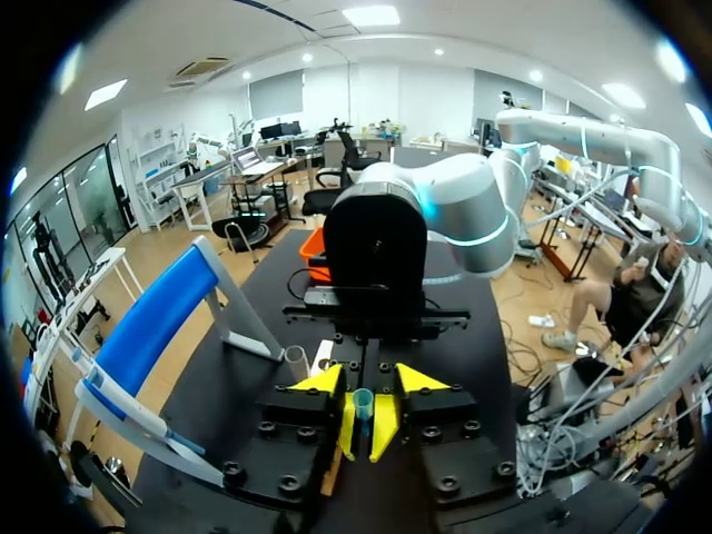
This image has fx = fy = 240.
Please identify which of the spot at pixel (x=197, y=334) and the spot at pixel (x=384, y=460) is nearest the camera.
That would be the spot at pixel (x=384, y=460).
Report the depth value at the spot at pixel (x=326, y=99).
About 4.12 metres from the camera.
i need the depth for the spot at pixel (x=288, y=325)
Somewhere near 0.51 metres.
Would the spot at pixel (x=256, y=417) be more than 0.2 metres from the camera in this shot? (Y/N)
Y
Which sits closer to the camera, the spot at pixel (x=292, y=135) or the spot at pixel (x=216, y=170), in this frame?
The nearer one is the spot at pixel (x=216, y=170).
